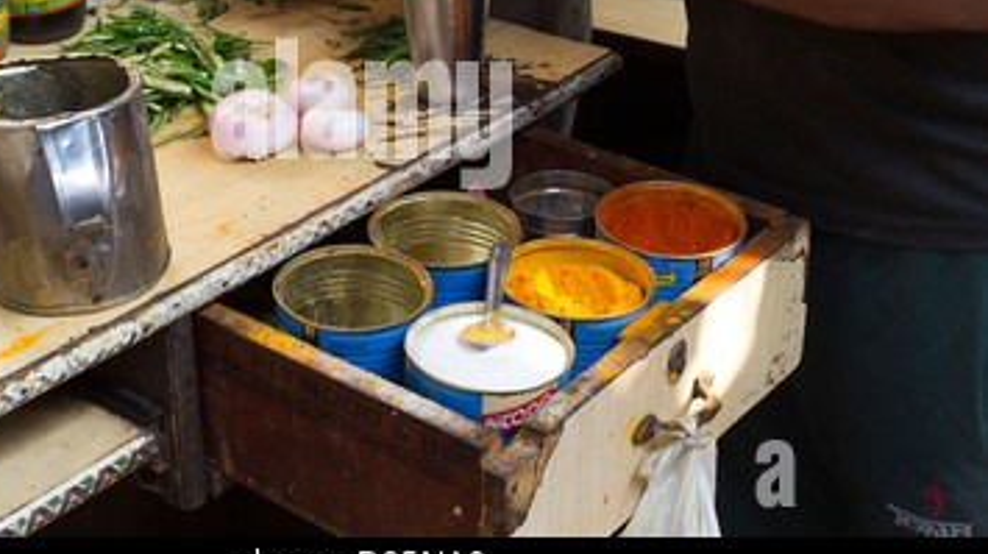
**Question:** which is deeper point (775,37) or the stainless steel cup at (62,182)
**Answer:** Point (775,37) is deeper.

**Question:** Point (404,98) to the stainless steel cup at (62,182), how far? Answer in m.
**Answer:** approx 0.39 meters

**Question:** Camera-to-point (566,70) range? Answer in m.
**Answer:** Roughly 1.61 meters.

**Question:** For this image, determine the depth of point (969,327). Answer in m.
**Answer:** About 1.48 meters from the camera.

